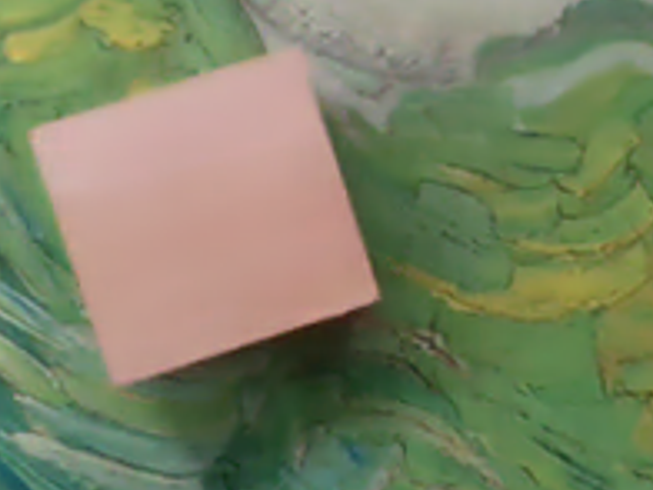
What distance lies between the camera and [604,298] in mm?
382

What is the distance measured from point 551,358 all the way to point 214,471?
9.0 cm

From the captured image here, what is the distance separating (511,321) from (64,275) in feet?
0.369

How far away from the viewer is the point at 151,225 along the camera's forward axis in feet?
1.048

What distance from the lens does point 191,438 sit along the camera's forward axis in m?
0.378

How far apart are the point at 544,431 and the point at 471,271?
0.045 m

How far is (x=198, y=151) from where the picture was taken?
1.049 feet

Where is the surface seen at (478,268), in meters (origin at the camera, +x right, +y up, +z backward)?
(0.039, -0.006, -0.380)

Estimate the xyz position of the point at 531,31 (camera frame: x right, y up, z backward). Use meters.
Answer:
(0.052, 0.054, -0.379)

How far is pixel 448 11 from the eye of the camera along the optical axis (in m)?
0.379

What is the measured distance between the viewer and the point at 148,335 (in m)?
0.320

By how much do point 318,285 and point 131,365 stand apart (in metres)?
0.043

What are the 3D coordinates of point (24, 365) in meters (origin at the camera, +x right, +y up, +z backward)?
(-0.074, -0.030, -0.377)

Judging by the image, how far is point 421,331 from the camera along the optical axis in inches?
14.97

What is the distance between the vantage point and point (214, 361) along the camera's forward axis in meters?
0.379

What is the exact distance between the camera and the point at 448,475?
38.1 centimetres

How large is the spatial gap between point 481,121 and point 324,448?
92mm
